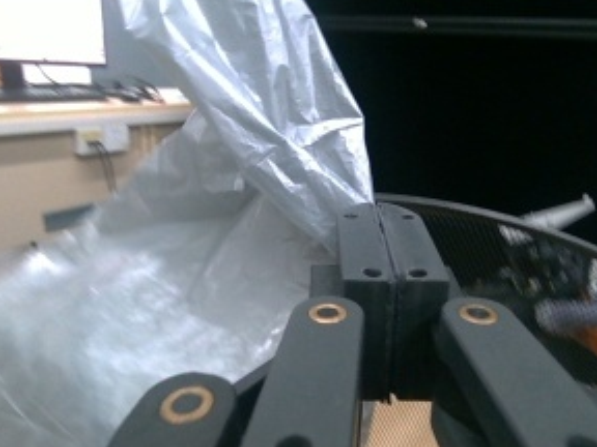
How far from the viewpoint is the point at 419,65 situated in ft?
3.985

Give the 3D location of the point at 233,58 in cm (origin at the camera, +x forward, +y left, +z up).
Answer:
(16.0, 2.3, 5.8)

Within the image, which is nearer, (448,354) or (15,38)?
(448,354)

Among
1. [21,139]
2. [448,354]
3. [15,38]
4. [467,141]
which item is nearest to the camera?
[448,354]

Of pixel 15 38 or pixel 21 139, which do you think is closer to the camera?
pixel 21 139

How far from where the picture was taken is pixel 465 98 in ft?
3.776

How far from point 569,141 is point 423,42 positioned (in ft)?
1.499

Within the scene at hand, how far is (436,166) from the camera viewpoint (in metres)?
1.257

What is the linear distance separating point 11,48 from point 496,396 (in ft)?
6.312

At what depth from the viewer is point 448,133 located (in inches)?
47.50

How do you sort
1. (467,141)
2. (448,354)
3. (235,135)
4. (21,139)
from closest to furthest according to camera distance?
1. (448,354)
2. (235,135)
3. (467,141)
4. (21,139)

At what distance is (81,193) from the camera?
5.094 feet

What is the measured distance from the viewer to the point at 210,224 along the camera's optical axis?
18.9 cm

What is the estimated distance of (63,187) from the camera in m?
1.504

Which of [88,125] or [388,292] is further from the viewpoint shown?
[88,125]

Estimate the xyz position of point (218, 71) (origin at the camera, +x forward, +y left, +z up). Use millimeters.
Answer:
(153, 27, 51)

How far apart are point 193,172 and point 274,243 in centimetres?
4.5

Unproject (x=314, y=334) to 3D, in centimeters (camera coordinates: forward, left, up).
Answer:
(6.8, -0.2, -1.7)

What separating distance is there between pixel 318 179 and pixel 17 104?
164.5cm

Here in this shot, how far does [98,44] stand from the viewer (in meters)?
1.764

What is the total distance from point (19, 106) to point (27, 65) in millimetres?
328

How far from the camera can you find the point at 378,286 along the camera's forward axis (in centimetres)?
8.0

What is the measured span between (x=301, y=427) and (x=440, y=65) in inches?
49.77
